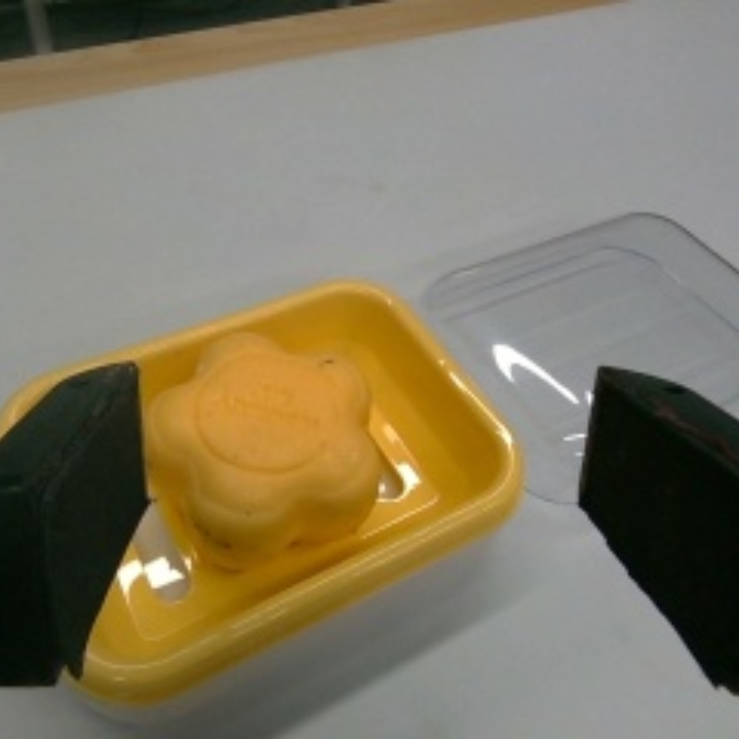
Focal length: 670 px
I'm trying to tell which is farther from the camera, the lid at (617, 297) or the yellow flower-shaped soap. the lid
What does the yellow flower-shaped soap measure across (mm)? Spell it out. fifty-three millimetres
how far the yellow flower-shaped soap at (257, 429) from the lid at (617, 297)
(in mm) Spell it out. one hundred eighty-seven millimetres
